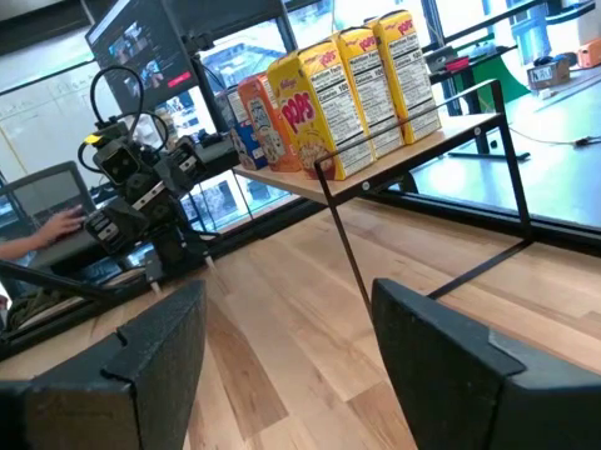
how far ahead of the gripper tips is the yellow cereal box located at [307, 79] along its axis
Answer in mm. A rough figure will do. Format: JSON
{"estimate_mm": 285}
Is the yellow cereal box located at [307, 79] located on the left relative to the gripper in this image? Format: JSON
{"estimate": false}
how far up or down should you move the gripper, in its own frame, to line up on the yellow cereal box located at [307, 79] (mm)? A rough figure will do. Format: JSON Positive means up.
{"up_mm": 51}
